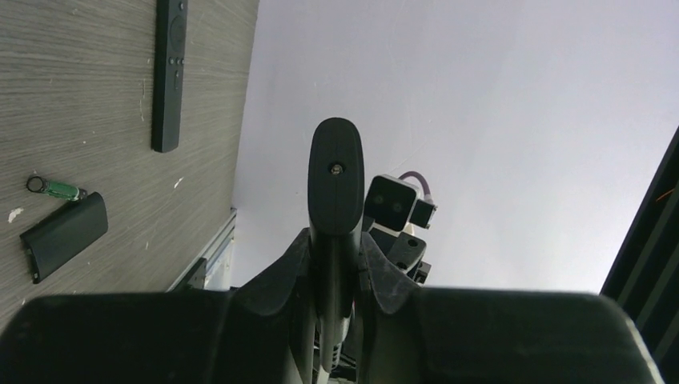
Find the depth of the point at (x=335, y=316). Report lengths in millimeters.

Somewhere near 113 millimeters.

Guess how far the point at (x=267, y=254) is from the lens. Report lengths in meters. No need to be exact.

Somewhere near 0.81 meters.

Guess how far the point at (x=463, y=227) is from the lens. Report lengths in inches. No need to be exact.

About 32 inches.

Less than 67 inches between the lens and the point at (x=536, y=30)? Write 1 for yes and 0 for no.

1

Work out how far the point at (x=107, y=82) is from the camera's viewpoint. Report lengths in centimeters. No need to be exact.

Estimated at 26 centimeters.

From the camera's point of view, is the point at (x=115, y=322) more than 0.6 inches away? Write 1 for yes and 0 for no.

1

